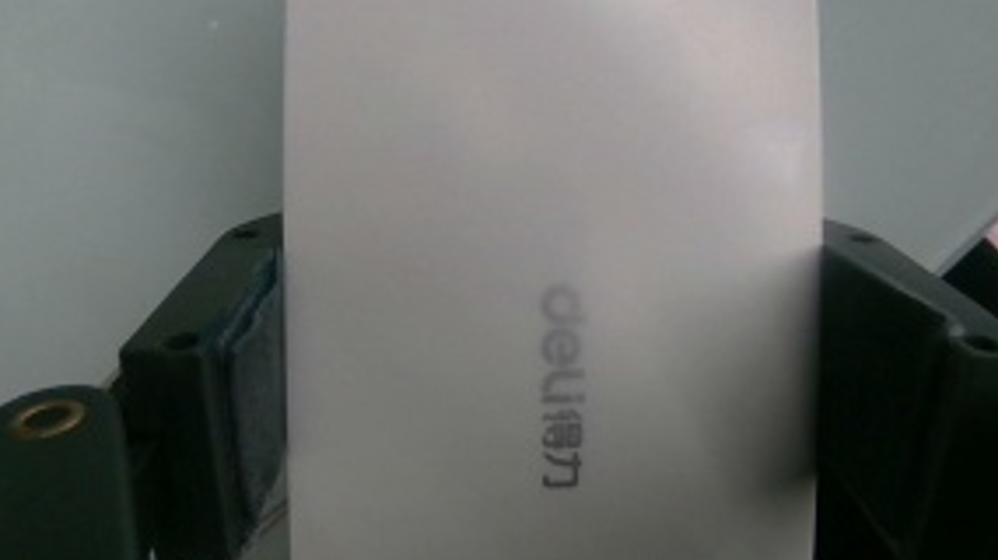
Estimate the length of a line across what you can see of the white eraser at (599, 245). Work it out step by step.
True span ≈ 6.2 cm
Opposite edges: (288, 245), (817, 245)
Apparent span = 817 − 288 = 529 px
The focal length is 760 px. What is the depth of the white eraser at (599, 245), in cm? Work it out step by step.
Distance from the camera = focal length × true span / apparent span = 760 × 6.2 / 529 = 8.9 cm
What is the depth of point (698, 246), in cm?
8.8
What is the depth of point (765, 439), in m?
0.09
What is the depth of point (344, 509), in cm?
8.9
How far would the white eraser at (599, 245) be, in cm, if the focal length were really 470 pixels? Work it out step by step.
Distance from the camera = focal length × true span / apparent span = 470 × 6.2 / 529 = 5.5 cm
